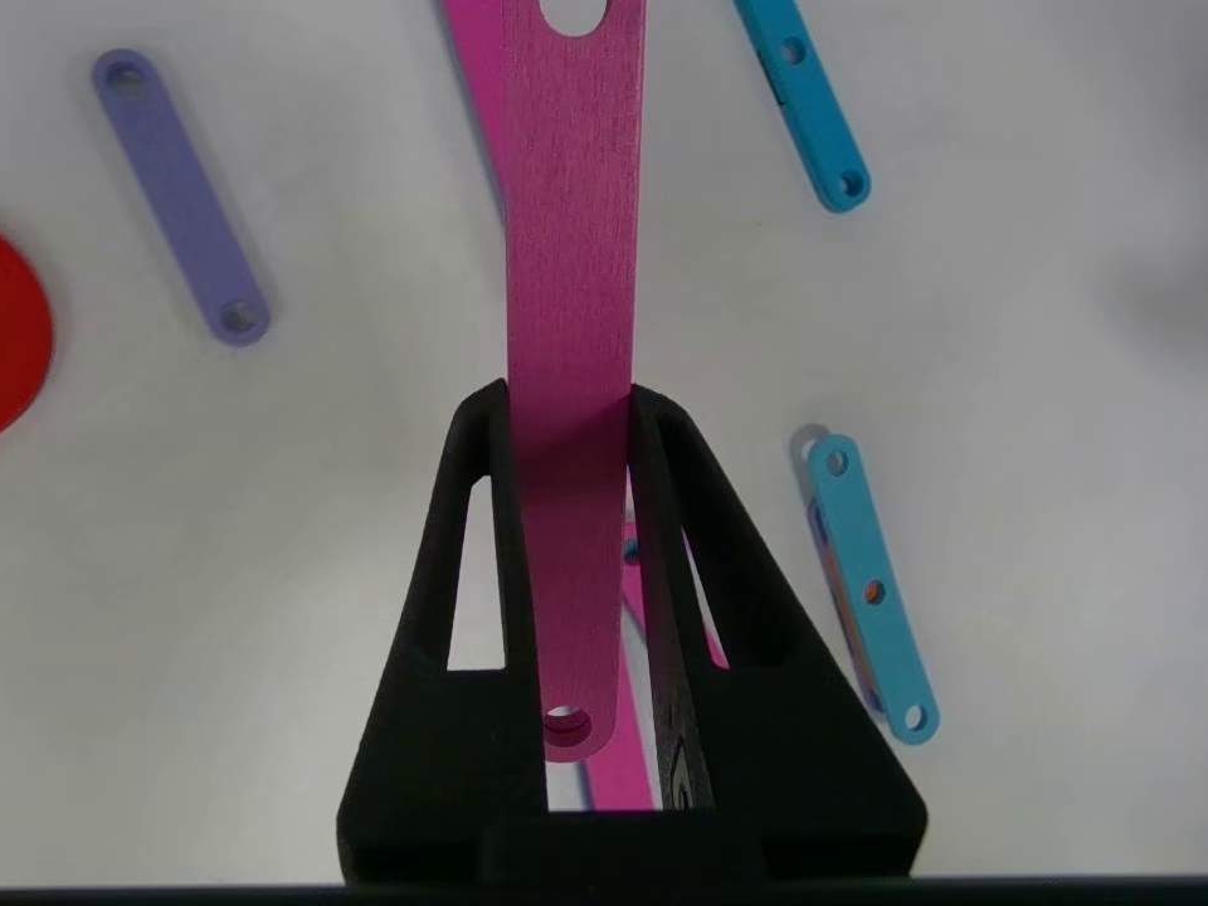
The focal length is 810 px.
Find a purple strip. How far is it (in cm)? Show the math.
Pixel: (180, 196)
Endpoints: (112, 51), (251, 343)
Span in the image = sqrt((251 - 112)^2 + (343 - 51)^2) = 323 px
Physical span: about 9.1 cm
Depth = focal length * physical span / span in the image = 810 * 9.1 / 323 = 22.8 cm
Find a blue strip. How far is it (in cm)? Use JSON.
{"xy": [870, 589], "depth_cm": 29.6}
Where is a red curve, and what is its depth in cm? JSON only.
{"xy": [16, 335], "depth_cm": 22.2}
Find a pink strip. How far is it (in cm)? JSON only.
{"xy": [573, 253], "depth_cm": 11.7}
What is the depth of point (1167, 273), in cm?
34.0
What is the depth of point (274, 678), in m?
0.24
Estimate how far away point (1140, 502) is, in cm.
33.8
